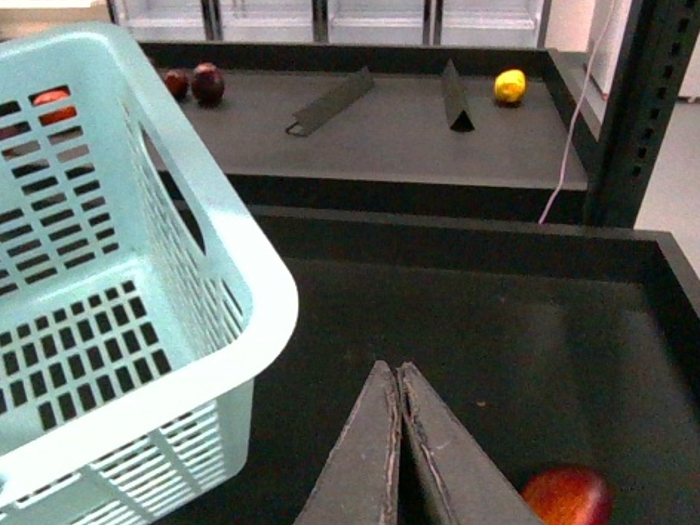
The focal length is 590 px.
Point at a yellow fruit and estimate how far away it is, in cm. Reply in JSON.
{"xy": [509, 86], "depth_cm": 124.7}
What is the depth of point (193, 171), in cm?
28.5
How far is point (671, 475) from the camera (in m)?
0.537
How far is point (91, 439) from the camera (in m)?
0.195
